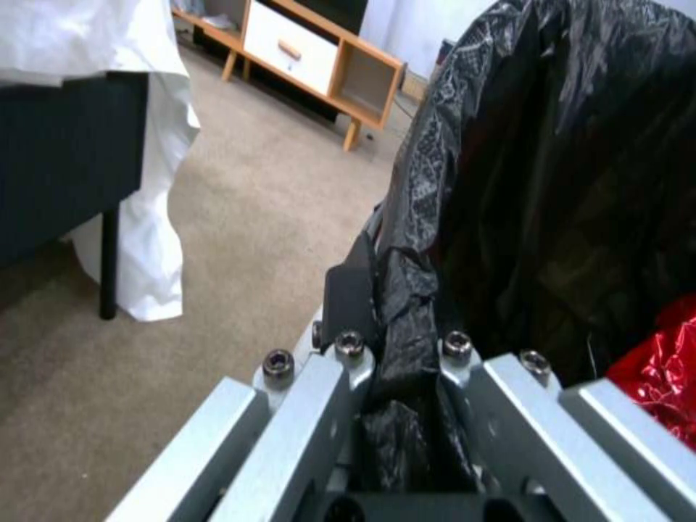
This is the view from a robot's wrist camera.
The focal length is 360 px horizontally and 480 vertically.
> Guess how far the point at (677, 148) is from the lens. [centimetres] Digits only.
17.5
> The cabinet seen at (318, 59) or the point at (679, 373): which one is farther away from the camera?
cabinet seen at (318, 59)
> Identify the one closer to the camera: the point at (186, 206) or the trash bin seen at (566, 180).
trash bin seen at (566, 180)
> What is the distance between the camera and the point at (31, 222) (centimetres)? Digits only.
41.5
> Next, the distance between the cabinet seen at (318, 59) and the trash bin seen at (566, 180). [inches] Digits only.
68.1
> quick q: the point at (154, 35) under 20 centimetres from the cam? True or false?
False.
